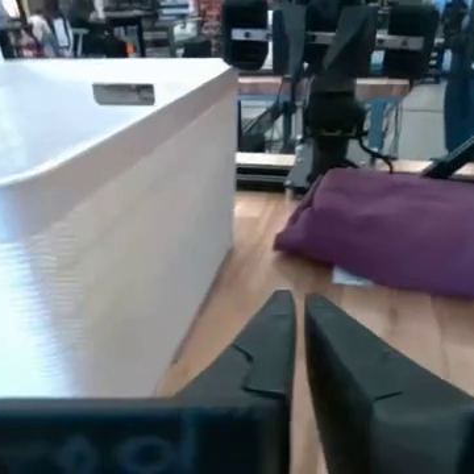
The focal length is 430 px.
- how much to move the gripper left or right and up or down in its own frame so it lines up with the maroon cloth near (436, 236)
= 6.8 inches to the right; 3.8 inches down
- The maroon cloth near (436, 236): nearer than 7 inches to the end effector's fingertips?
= no
